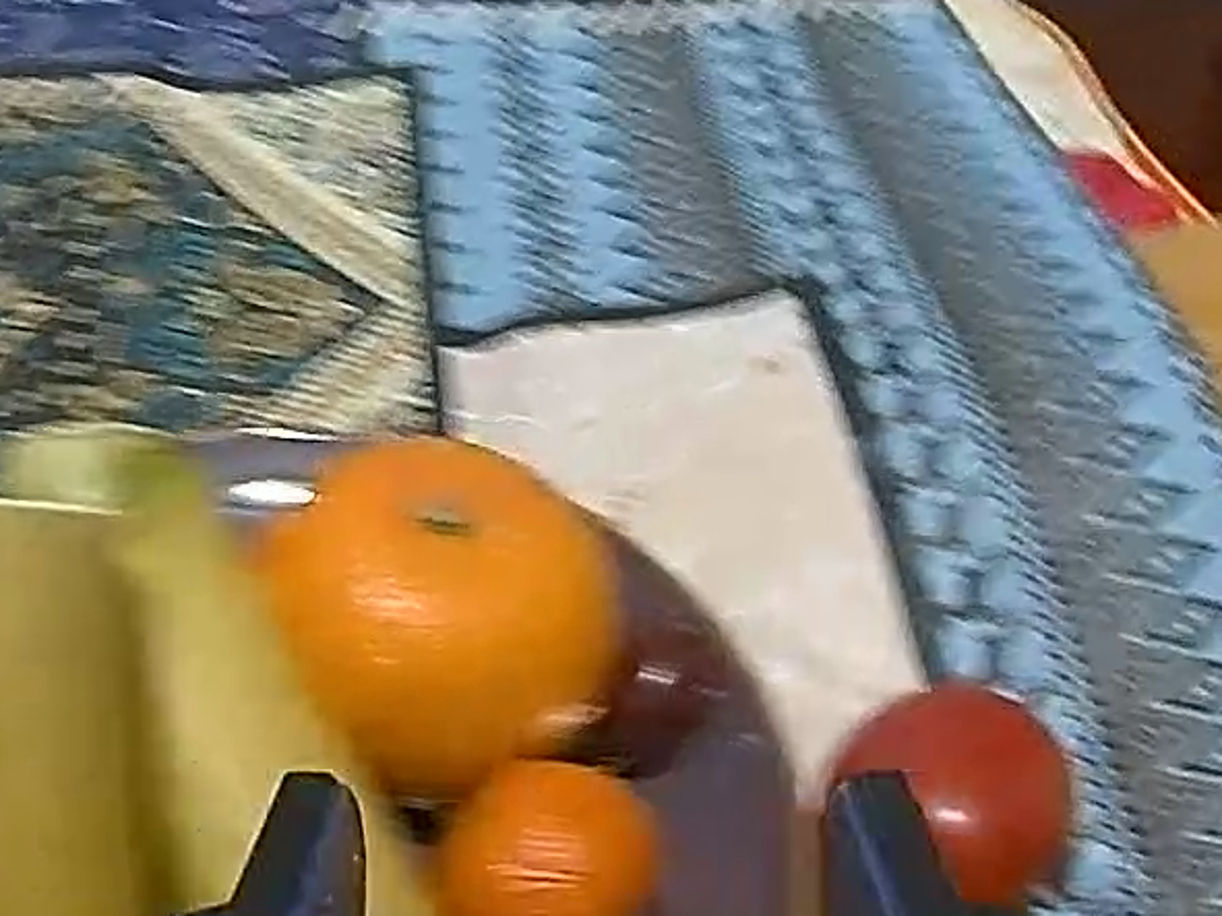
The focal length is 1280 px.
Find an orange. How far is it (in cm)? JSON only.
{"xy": [443, 598], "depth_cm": 20.5}
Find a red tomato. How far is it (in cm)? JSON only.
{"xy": [970, 749], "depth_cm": 20.3}
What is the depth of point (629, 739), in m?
0.233
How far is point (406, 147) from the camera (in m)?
0.354
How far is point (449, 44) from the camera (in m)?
0.380
